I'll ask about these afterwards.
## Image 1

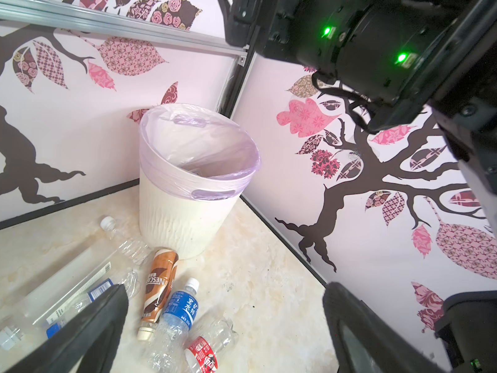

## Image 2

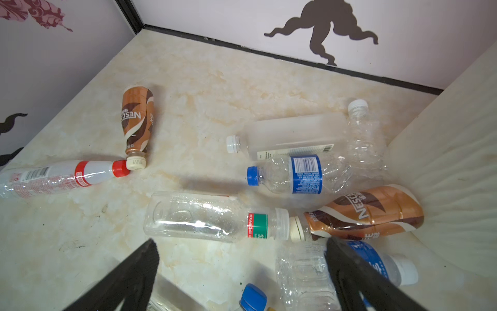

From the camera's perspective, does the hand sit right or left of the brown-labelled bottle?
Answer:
Left
